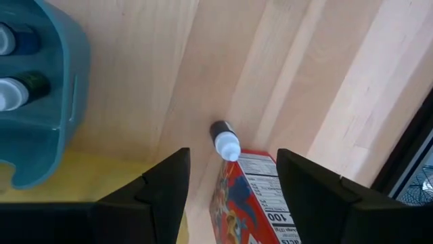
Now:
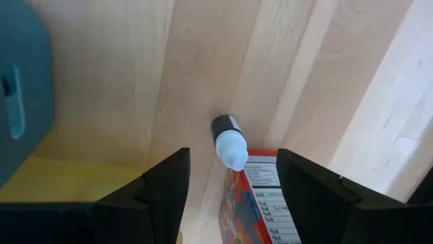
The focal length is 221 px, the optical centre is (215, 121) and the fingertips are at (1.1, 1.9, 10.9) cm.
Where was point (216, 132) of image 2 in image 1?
[215, 133]
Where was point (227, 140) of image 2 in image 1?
[225, 139]
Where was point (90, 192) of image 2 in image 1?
[103, 183]
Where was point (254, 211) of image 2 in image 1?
[247, 189]
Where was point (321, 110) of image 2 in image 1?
[297, 120]
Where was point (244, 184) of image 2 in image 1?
[238, 171]
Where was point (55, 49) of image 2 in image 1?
[92, 57]
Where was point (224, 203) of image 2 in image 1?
[216, 193]
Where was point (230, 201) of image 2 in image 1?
[223, 189]
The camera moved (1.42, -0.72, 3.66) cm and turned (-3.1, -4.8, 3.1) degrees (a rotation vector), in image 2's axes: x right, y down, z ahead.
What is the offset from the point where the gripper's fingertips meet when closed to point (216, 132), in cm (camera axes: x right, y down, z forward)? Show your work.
Same point in image 1: (215, 133)
Lens distortion: small
With the camera's turn undone = (215, 133) rotated by (3.1, 4.8, -3.1) degrees = (234, 121)
Parallax in x = 234 - 216 = 18 px
Pixels from centre = 234 - 215 = 19 px
Depth = (focal length × move right - pixels from centre × move ahead) / parallax = (221 × 1.42 - 19 × 3.66) / 18 = (313.82 - 69.54) / 18 = 244.28 / 18 = 13.6 cm
Right of the camera = (x - centre x) × depth / focal length = (216 - 215) × 13.6 / 221 = 0.1 cm
Down from the camera = (y - centre y) × depth / focal length = (132 - 121) × 13.6 / 221 = 0.7 cm
From the fingertips = (right, down, depth) - fingertips = (0.1, 0.7, 13.6) - (1.1, 1.9, 10.9) = (-1.0, -1.2, 2.7) cm
Between the fingers? no
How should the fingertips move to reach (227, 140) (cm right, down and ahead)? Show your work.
Same point in image 1: (225, 139)
Lens distortion: small
With the camera's turn undone = (225, 139) rotated by (3.1, 4.8, -3.1) degrees = (244, 126)
Parallax in x = 244 - 227 = 17 px
Pixels from centre = 244 - 215 = 29 px
Depth = (focal length × move right - pixels from centre × move ahead) / parallax = (221 × 1.42 - 29 × 3.66) / 17 = (313.82 - 106.14) / 17 = 207.68 / 17 = 12.2 cm
Right of the camera = (x - centre x) × depth / focal length = (227 - 215) × 12.2 / 221 = 0.7 cm
Down from the camera = (y - centre y) × depth / focal length = (140 - 121) × 12.2 / 221 = 1.0 cm
From the fingertips = (right, down, depth) - fingertips = (0.7, 1.0, 12.2) - (1.1, 1.9, 10.9) = (-0.4, -0.9, 1.3) cm
Between the fingers? maybe
